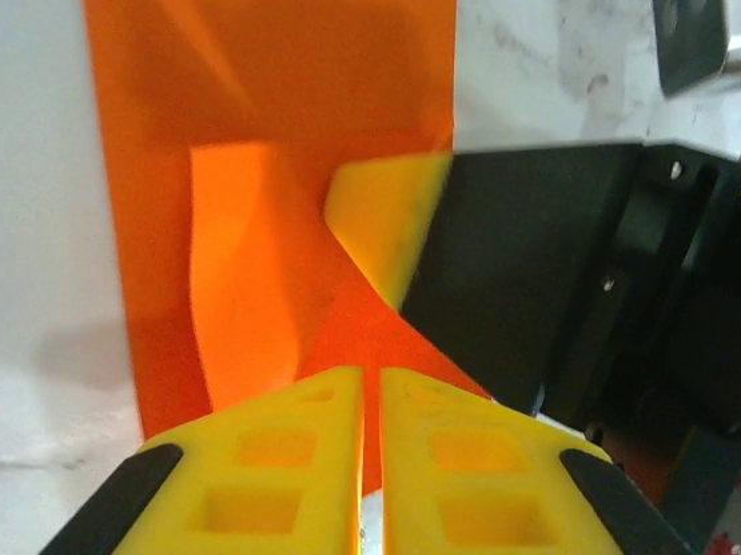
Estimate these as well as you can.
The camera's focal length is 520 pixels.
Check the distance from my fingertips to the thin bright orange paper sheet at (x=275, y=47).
I estimate 0.080 metres.
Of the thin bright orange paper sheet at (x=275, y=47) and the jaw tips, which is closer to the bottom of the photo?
The jaw tips are closer to the bottom edge than the thin bright orange paper sheet at (x=275, y=47).
